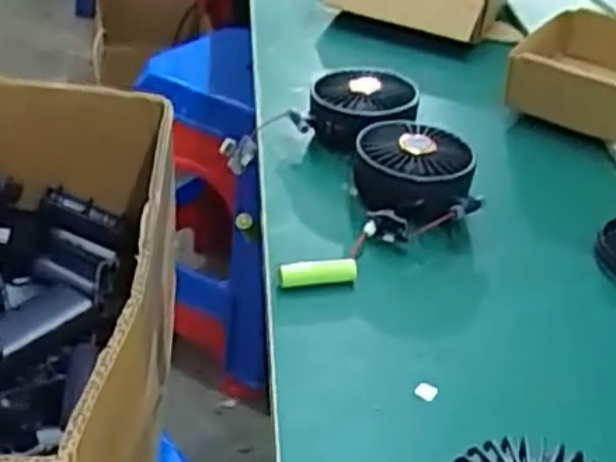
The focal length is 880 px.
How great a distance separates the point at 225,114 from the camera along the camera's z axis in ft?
4.148

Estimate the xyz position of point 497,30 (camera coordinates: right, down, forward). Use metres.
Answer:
(0.217, -0.230, 1.002)

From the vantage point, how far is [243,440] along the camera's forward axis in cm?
134.2

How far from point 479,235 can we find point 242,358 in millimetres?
886

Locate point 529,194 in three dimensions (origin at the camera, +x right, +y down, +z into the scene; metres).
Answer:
(0.172, -0.028, 0.680)

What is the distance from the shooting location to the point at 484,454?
0.396 meters

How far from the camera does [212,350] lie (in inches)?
58.37

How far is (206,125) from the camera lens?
126.8 cm

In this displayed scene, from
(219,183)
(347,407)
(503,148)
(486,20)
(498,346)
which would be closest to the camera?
(347,407)

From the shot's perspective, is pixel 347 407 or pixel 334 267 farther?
pixel 334 267

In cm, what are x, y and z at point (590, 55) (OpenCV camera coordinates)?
(28.0, -17.4, 86.9)

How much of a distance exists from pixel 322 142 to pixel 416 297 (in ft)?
0.646

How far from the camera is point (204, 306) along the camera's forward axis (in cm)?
140.3

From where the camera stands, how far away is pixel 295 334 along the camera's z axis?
1.676 ft

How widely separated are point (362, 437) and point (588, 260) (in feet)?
0.792

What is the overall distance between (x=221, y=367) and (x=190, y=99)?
48.6 centimetres

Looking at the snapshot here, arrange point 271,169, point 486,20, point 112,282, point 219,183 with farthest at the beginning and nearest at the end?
point 219,183
point 486,20
point 271,169
point 112,282

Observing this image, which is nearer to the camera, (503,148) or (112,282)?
(112,282)

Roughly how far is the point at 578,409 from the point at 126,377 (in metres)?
0.252

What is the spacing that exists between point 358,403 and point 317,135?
28.6 centimetres

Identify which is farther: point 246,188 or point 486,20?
point 486,20

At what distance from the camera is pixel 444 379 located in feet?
1.631

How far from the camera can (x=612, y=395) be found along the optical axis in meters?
0.499
